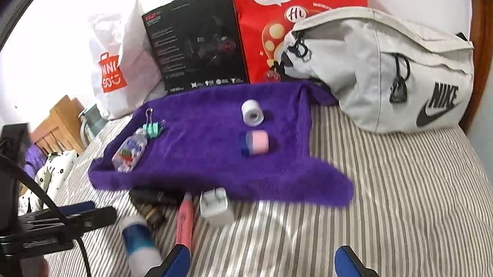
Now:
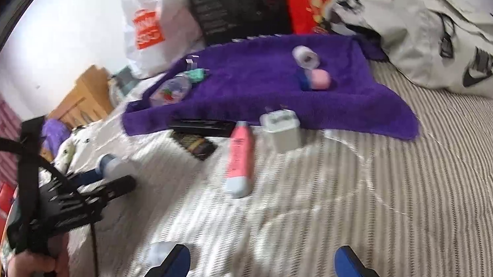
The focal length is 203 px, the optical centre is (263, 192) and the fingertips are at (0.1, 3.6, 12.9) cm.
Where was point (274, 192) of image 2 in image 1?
[211, 266]
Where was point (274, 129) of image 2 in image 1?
[206, 212]
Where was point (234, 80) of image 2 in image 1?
[187, 138]
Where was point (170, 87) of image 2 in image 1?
[129, 147]
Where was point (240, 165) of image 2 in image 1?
[184, 239]
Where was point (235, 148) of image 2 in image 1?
[180, 223]
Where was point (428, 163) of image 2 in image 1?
[358, 229]
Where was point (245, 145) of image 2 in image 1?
[188, 221]
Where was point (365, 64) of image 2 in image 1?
[307, 121]
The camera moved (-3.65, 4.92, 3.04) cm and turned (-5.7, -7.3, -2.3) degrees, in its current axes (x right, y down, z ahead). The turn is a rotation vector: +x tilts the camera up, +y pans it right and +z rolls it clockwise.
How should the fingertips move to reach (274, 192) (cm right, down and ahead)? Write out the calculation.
Same point in image 1: (211, 266)
Lens distortion: too large to triangulate
Estimated depth: about 15.7 cm
Right of the camera = (x - centre x) * depth / focal length = (274 - 263) * 15.7 / 203 = 0.9 cm
Down from the camera = (y - centre y) * depth / focal length = (192 - 192) * 15.7 / 203 = 0.0 cm
Offset = (right, down, depth) - fingertips = (0.9, 0.0, 15.7) - (0.1, 3.6, 12.9) = (0.8, -3.6, 2.8) cm
Is that point where the fingertips would close? no
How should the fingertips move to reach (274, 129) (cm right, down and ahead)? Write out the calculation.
Same point in image 1: (206, 212)
Lens distortion: small
Corrected for the turn = (206, 212) rotated by (5.7, 7.3, 2.3) degrees = (233, 190)
Shift in y = 190 - 129 = 61 px
Pixels from centre = 190 - 192 = -2 px
Depth = (focal length * move down - pixels from centre * move ahead) / shift = (203 * 4.92 - (-2) * 3.04) / 61 = (998.76 - (-6.08)) / 61 = 1004.84 / 61 = 16.5 cm
Right of the camera: about 0.9 cm
Down from the camera: about -5.4 cm
Offset = (right, down, depth) - fingertips = (0.9, -5.4, 16.5) - (0.1, 3.6, 12.9) = (0.8, -9.0, 3.6) cm
Is that point where the fingertips would close? no
